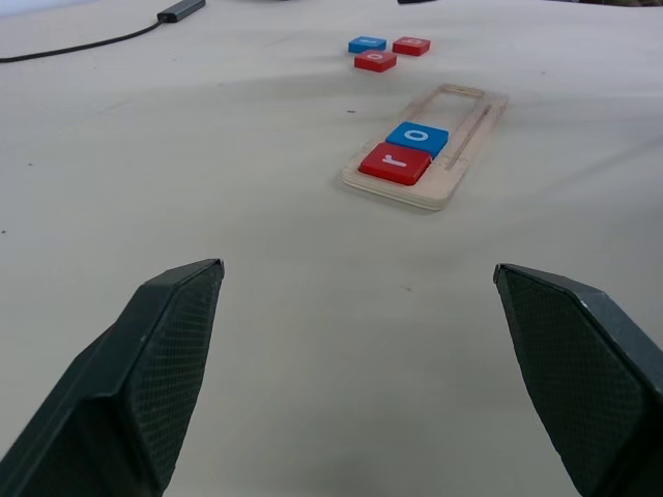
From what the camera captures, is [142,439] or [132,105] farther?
[132,105]

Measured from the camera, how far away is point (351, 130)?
0.289 meters

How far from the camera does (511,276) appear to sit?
95 millimetres

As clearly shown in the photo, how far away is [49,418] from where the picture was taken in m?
0.054

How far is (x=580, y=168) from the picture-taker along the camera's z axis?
9.95 inches

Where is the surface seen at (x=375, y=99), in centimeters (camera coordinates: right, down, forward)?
(3.5, -12.3, 33.1)

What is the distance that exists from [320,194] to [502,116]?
0.172 m

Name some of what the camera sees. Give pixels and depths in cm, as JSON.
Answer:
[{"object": "tray", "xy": [456, 155], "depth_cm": 25.3}]

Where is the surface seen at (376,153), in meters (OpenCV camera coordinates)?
(0.026, -0.058, 0.242)

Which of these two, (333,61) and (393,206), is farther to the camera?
(333,61)

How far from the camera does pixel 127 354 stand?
6.0 centimetres

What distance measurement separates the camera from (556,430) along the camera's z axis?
0.076 metres

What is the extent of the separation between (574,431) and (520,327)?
0.025 m

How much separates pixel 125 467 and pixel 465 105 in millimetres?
325

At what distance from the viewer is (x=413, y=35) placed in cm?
47.3

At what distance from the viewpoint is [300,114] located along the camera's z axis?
0.309m

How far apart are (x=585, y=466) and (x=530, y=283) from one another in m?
0.035

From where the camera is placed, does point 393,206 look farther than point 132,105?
No
